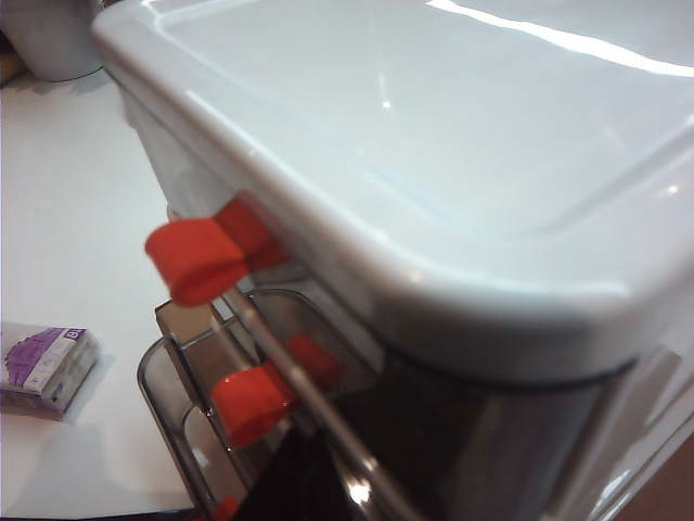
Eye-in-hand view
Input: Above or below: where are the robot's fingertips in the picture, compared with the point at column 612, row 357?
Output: below
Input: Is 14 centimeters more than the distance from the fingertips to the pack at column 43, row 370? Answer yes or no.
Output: no
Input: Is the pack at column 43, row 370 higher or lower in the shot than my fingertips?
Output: higher
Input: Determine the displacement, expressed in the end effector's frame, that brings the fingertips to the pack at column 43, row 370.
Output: left: 18.9 centimeters, down: 14.1 centimeters and forward: 16.2 centimeters
